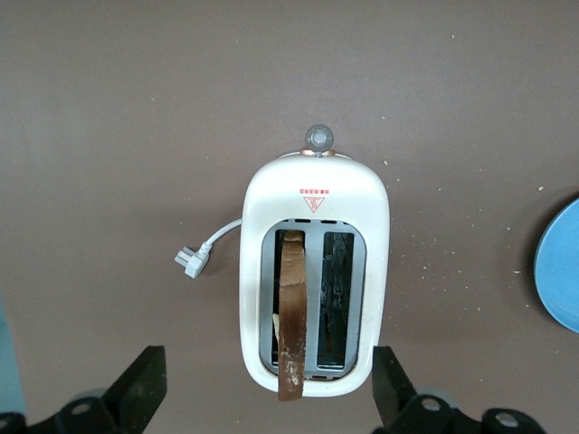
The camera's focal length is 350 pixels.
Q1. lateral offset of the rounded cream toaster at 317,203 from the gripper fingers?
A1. 3.0 cm to the right or so.

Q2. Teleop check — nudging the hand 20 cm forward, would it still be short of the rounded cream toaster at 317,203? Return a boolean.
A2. False

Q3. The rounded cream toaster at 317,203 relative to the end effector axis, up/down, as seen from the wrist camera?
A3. Approximately 6.5 cm up.

